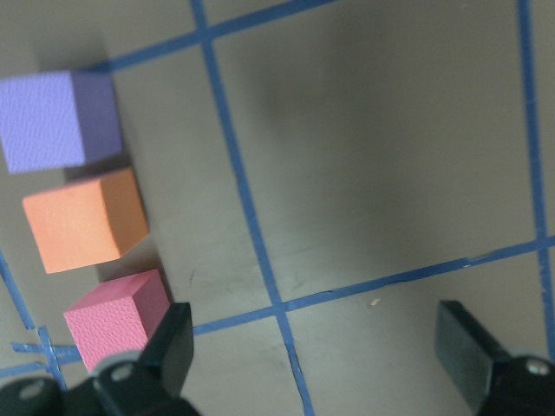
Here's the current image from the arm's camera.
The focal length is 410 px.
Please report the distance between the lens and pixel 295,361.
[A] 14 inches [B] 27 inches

A

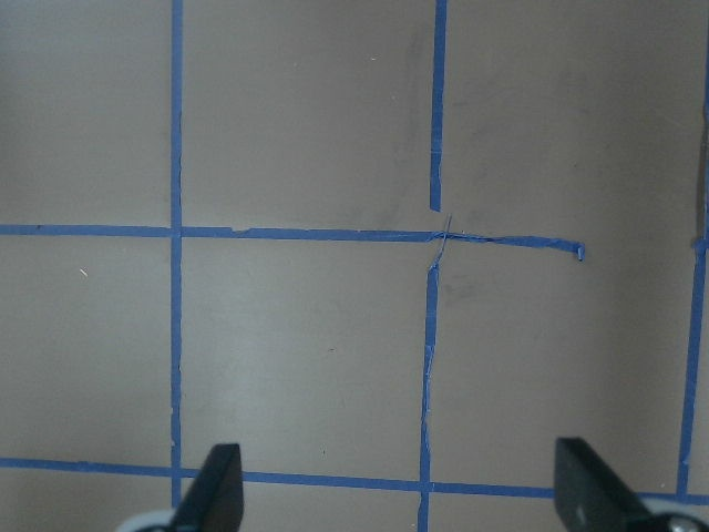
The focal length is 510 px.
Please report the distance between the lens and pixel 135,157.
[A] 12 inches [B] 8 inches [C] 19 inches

C

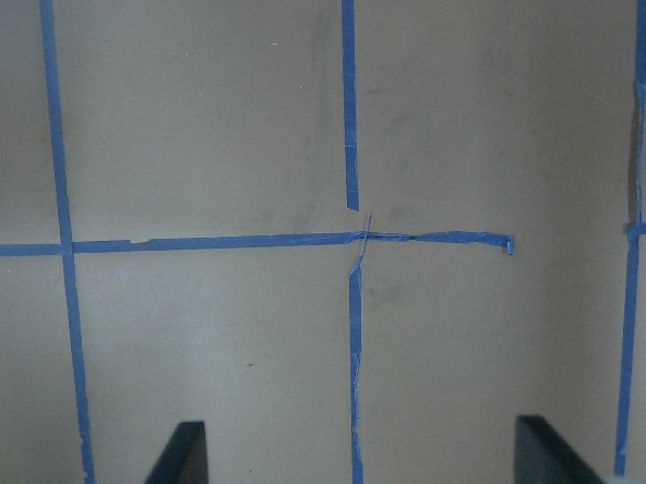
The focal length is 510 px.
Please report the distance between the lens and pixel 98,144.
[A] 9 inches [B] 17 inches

B

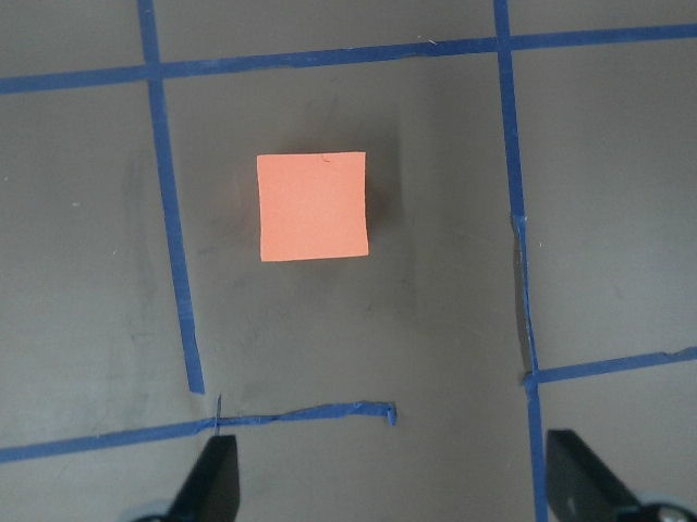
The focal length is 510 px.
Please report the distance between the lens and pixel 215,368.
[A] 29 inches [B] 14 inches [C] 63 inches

B

